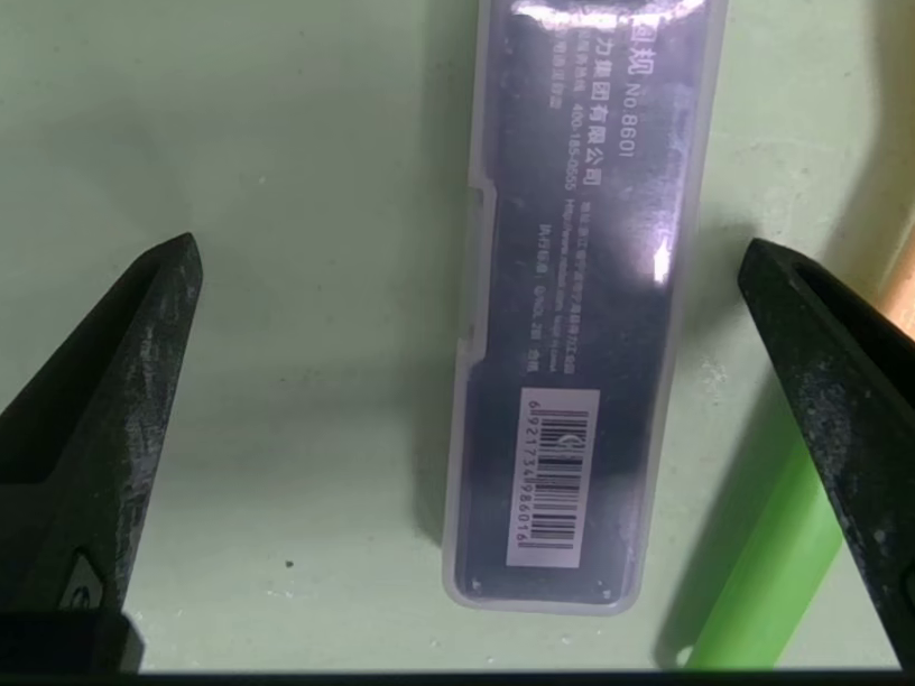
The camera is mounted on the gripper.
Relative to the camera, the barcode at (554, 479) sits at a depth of 12.4 cm.
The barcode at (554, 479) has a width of 1.3 cm.
